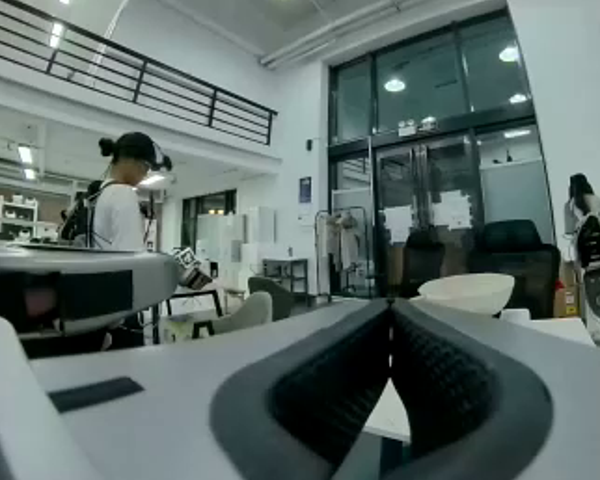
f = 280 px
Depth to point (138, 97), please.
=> The depth is 12.5 ft.
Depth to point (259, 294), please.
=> The depth is 5.9 ft.
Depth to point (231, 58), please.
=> The depth is 15.6 ft.
